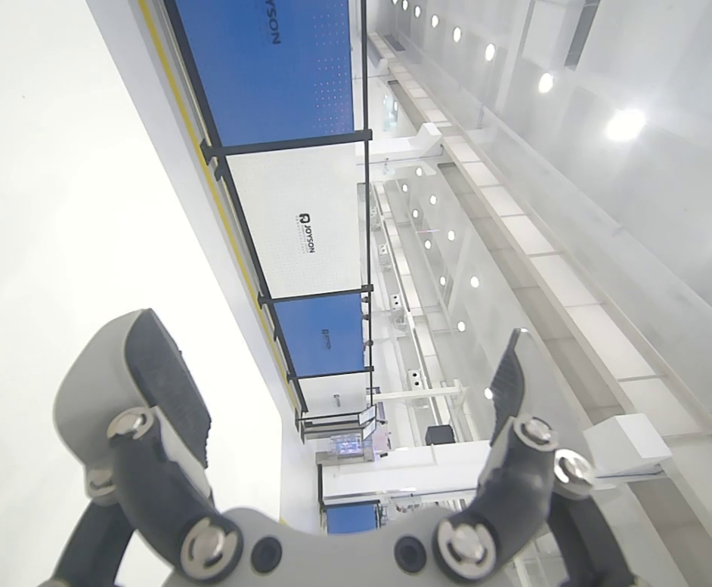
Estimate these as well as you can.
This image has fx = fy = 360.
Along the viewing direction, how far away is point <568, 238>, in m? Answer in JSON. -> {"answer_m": 4.66}
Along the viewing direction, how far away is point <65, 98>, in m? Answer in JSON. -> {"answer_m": 0.28}
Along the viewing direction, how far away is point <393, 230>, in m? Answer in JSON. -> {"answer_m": 7.88}
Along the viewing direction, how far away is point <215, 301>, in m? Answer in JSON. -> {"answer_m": 0.57}
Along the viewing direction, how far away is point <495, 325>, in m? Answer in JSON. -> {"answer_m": 5.82}
